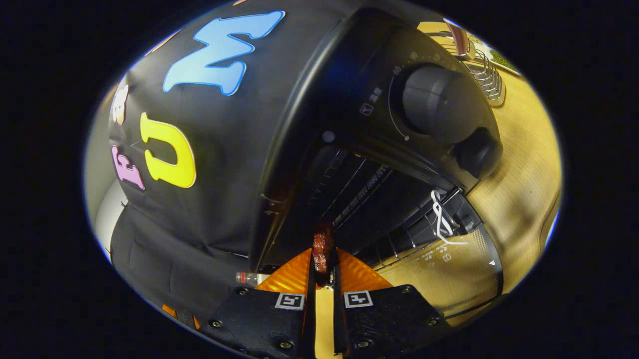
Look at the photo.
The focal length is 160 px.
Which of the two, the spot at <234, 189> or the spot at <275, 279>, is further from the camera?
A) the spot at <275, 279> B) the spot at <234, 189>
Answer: B) the spot at <234, 189>
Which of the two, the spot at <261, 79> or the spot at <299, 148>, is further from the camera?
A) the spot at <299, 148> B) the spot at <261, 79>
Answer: B) the spot at <261, 79>
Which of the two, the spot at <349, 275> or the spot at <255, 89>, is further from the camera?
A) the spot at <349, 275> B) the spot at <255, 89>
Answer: B) the spot at <255, 89>
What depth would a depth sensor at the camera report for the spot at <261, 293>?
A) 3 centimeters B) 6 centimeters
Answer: B) 6 centimeters
